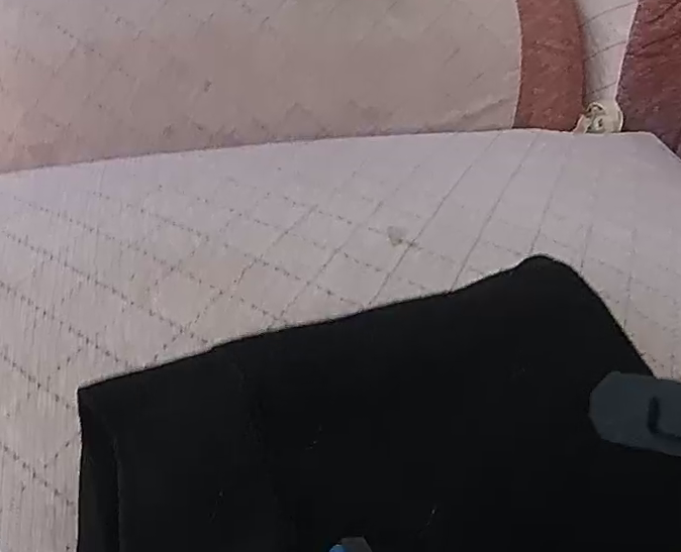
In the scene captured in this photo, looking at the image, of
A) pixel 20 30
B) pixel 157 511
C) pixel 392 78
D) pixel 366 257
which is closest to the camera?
pixel 157 511

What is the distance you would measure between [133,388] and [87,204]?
230 millimetres

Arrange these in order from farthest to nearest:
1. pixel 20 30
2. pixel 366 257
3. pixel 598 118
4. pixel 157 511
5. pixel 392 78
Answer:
1. pixel 598 118
2. pixel 392 78
3. pixel 20 30
4. pixel 366 257
5. pixel 157 511

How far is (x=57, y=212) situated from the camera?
0.378 metres

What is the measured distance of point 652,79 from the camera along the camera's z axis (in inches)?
23.36

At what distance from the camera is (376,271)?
1.141 ft

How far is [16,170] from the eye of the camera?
46.6 cm

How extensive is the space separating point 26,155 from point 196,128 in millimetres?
144

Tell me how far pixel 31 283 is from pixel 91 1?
0.832ft

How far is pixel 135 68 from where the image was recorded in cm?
45.6

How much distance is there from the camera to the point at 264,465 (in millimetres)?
181

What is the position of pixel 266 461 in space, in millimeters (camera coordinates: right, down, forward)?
(-22, 57, 182)

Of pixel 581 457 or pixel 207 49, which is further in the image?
pixel 207 49

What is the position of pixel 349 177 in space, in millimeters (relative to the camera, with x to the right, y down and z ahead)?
(8, -71, 444)

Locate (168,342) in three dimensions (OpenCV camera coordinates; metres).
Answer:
(-0.082, 0.032, 0.286)

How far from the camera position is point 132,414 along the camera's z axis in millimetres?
190

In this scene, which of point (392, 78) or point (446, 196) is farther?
point (392, 78)

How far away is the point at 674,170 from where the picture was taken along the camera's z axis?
1.828ft

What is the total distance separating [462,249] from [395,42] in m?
0.224

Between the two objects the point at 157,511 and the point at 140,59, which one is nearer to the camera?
the point at 157,511

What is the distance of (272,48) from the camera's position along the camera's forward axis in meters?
0.480

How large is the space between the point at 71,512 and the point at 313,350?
11.2 cm
